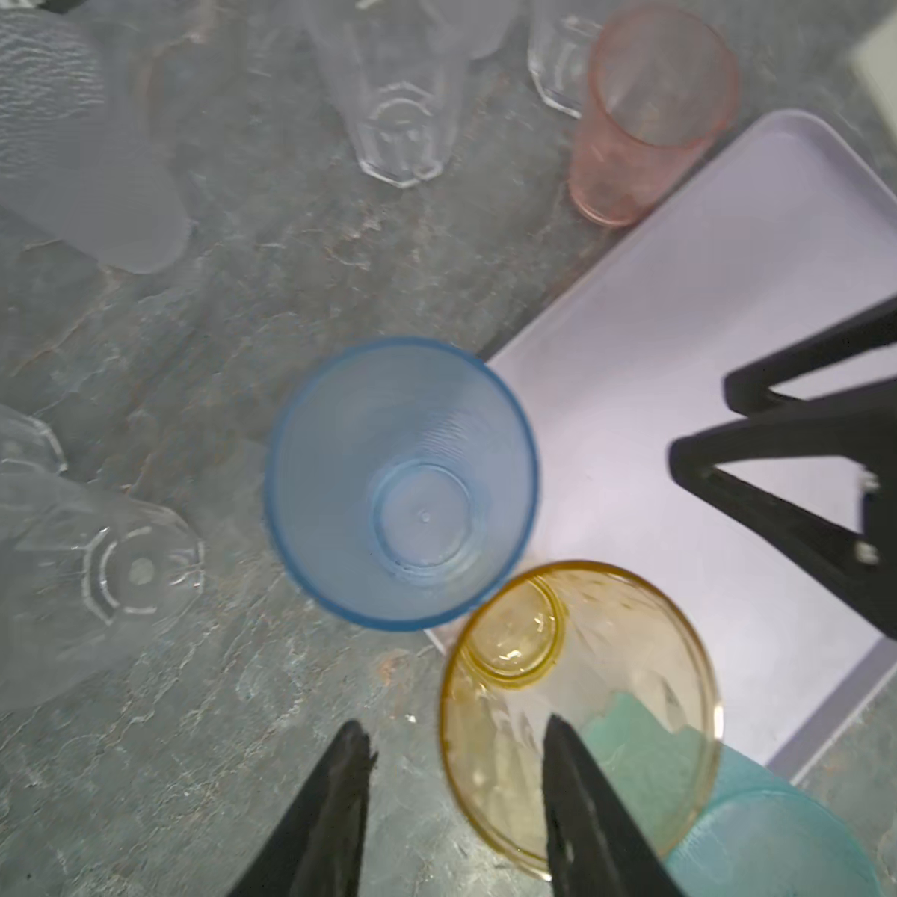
To hold on to the tray @ (784, 241) for as long as possible while panning, which way should the camera go, right or left?
right

Relative to the frosted tumbler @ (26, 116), is steering to the right a move away from or toward it?
away from

If the robot was trying to centre the tray @ (784, 241), did its aim overshoot to the left?
yes

If the hand sits mid-frame, which side of it, left or right, has less room to spare because of the frosted tumbler?
left

